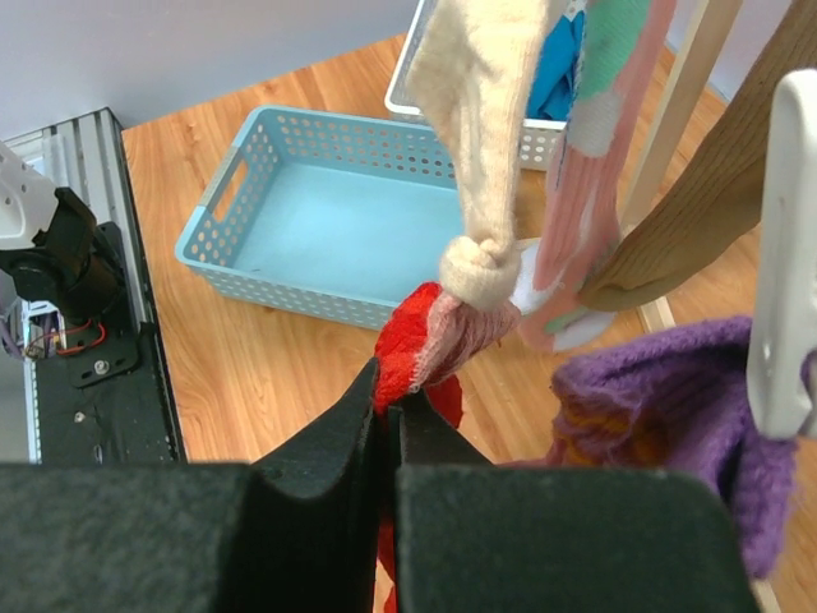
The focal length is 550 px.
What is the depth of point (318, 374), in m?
0.54
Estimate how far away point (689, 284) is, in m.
0.55
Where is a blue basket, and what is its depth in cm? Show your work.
Pixel: (324, 219)
Opposite edges: (302, 313), (345, 115)
Size in the image = √((345 − 302)² + (313 − 115)²) = 203 px
Real size ≈ 21.9 cm
Depth = focal length × real size / size in the image = 550 × 21.9 / 203 = 59.3 cm
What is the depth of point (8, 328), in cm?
58.9
